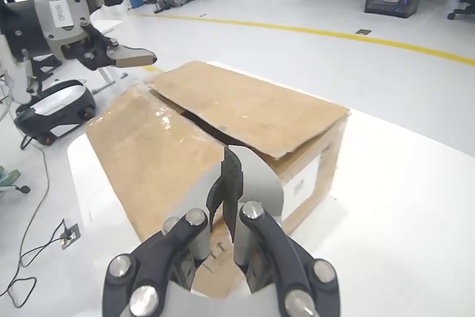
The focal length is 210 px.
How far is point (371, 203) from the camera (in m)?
0.302
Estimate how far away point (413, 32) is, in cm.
164.1
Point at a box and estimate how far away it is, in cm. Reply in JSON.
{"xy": [155, 143], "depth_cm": 25.2}
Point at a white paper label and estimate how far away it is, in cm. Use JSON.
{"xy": [297, 190], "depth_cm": 23.1}
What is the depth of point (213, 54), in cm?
227.9
